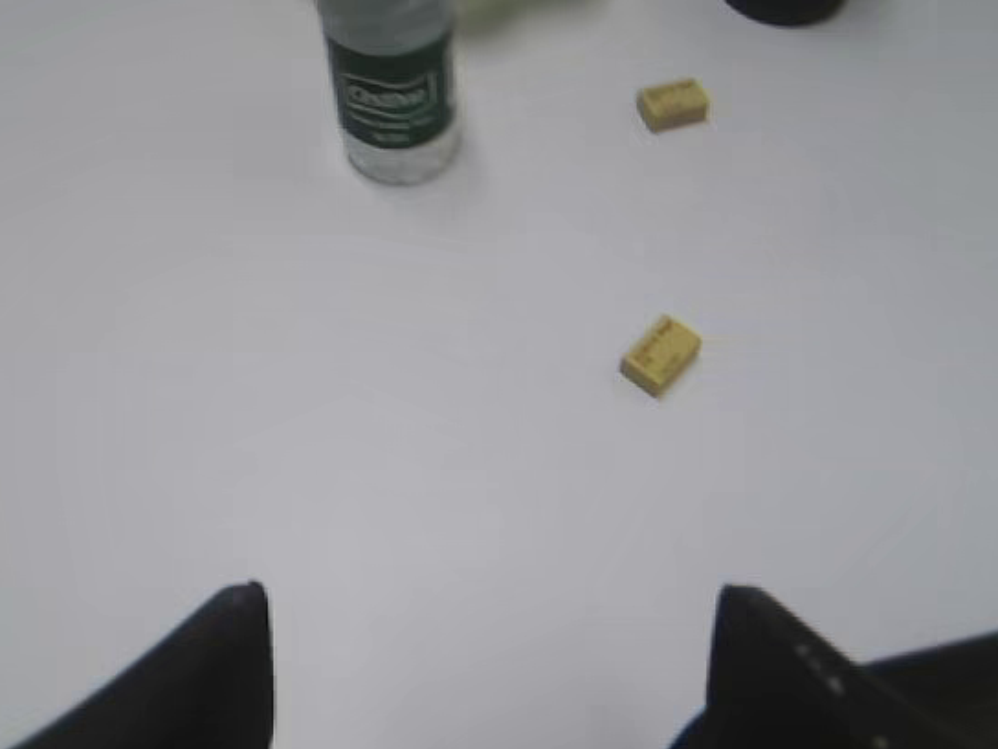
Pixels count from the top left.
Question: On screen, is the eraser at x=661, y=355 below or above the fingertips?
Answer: Above

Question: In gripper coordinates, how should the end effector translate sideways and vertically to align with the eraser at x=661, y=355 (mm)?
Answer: Right by 74 mm, then down by 36 mm

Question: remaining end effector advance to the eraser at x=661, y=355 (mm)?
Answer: 256 mm

